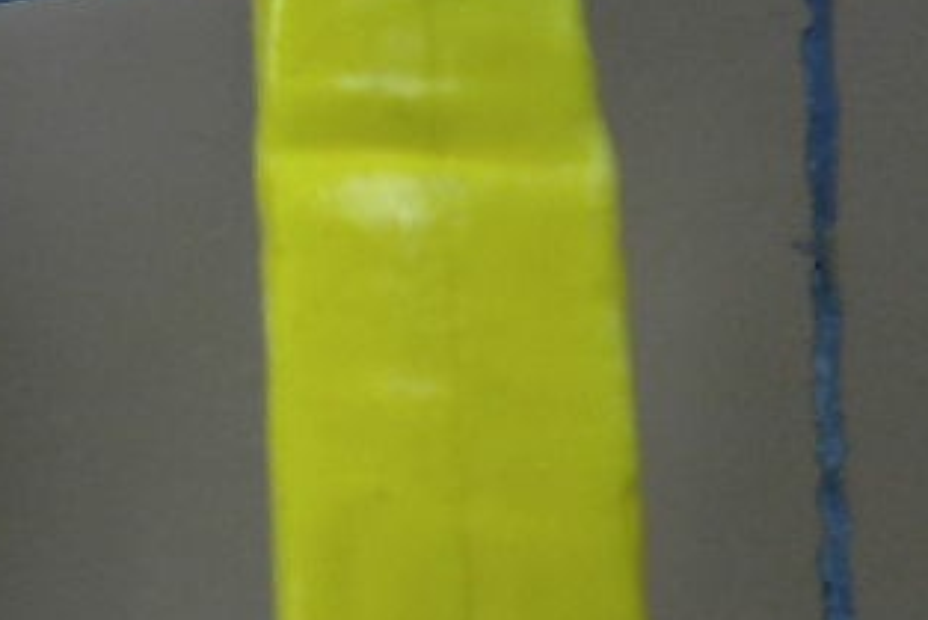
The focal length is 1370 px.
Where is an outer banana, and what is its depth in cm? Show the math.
Pixel: (449, 354)
Edge pixels: (267, 326), (625, 305)
Apparent span = √((625 − 267)² + (326 − 305)²) = 359 px
Real span ≈ 3.3 cm
Depth = focal length × real span / apparent span = 1370 × 3.3 / 359 = 12.6 cm
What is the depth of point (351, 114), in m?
0.127
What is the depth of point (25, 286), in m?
0.518
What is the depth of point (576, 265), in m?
0.125
